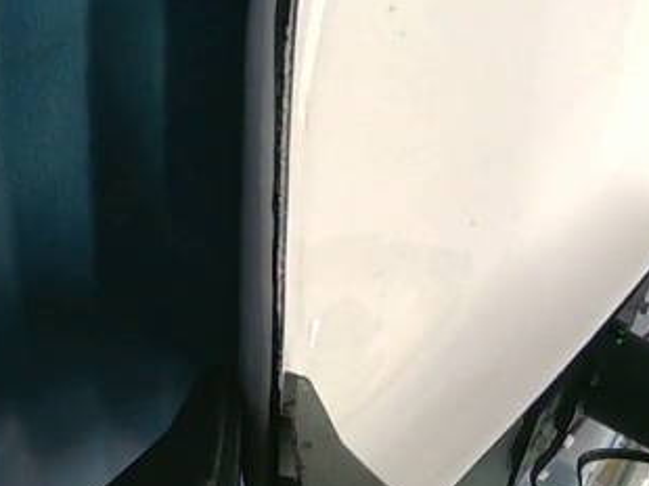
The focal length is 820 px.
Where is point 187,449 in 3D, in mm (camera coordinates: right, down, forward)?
(-17, 26, 101)

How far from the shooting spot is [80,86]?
107 mm

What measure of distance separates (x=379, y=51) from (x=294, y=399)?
0.219ft

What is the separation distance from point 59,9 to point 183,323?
0.066 metres

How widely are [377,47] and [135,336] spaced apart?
67 millimetres

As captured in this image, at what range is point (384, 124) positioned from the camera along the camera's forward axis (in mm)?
161

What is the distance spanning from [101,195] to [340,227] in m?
0.054

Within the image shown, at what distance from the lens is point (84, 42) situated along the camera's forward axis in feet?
0.344

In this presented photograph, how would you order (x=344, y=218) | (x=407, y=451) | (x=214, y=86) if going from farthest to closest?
1. (x=407, y=451)
2. (x=344, y=218)
3. (x=214, y=86)

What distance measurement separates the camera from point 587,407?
0.529m

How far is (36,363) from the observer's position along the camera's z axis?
0.396ft

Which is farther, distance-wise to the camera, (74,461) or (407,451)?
(407,451)

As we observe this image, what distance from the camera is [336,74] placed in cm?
14.3

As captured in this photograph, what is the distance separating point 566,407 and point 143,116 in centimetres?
45.8

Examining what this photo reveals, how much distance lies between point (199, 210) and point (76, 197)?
0.094 ft

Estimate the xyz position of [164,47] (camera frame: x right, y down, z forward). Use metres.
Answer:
(-0.023, -0.028, 0.117)

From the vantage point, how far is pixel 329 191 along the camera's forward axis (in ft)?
0.501

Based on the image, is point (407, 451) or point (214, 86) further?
point (407, 451)

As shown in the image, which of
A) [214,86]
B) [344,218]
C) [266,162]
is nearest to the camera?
[266,162]

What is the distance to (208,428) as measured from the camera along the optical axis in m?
0.110

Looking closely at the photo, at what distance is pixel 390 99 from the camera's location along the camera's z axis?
160 mm

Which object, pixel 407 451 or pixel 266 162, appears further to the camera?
pixel 407 451

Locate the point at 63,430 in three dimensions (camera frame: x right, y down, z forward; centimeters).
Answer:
(-4.4, 3.1, 13.3)
